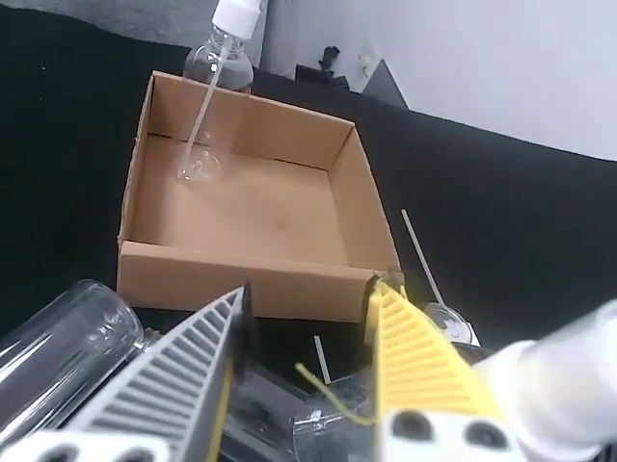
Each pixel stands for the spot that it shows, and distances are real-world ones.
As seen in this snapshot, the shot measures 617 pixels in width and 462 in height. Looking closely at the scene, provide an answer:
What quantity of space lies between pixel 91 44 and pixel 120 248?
255mm

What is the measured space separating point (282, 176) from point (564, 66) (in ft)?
2.239

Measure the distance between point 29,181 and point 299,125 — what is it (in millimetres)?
187

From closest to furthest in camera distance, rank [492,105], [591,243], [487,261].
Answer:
[487,261], [591,243], [492,105]

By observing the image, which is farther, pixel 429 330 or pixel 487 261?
pixel 487 261

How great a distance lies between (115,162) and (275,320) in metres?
0.156

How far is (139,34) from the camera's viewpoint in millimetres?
413

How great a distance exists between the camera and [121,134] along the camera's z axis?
322 millimetres

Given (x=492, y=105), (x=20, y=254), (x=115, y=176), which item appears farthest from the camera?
(x=492, y=105)

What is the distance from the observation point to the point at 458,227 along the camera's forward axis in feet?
1.265

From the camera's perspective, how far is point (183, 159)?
1.014 feet

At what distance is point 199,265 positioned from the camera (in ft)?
0.724

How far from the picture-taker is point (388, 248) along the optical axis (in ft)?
0.912

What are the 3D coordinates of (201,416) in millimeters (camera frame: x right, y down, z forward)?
(-18, 36, 83)

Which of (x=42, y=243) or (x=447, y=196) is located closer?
(x=42, y=243)

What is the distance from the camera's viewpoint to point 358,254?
0.309 metres

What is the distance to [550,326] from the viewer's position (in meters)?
0.344

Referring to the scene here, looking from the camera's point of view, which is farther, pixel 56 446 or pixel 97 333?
pixel 97 333

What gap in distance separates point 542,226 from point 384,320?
0.386m

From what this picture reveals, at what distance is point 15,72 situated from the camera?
32.4cm

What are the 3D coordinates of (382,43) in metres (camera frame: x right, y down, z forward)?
(0.244, -0.522, 1.258)

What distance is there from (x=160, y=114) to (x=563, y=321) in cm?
35.2

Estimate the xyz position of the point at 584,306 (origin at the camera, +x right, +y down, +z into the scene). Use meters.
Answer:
(0.245, 0.069, 0.374)
